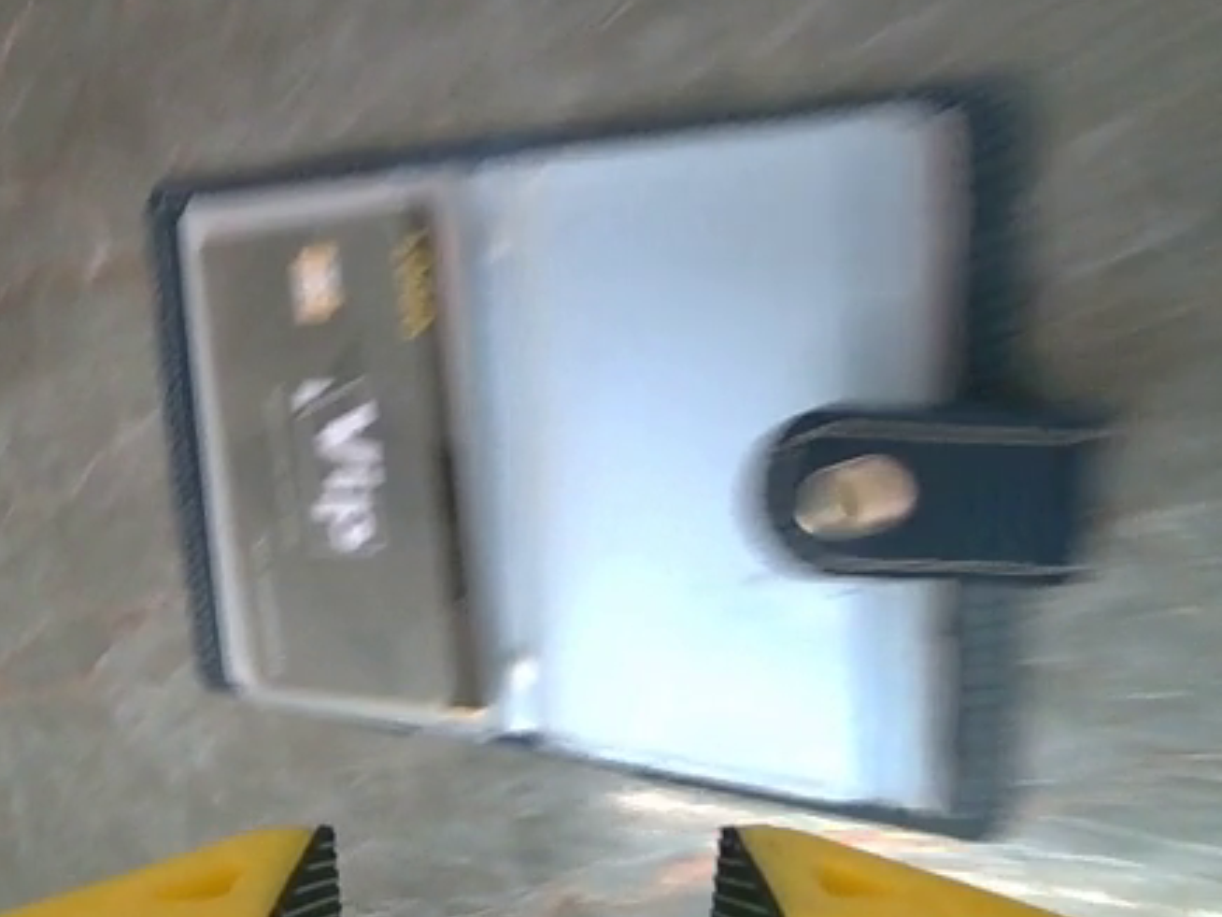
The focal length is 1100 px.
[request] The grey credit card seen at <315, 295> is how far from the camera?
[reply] 19.1 cm
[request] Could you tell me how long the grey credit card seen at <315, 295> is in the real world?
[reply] 8.8 cm
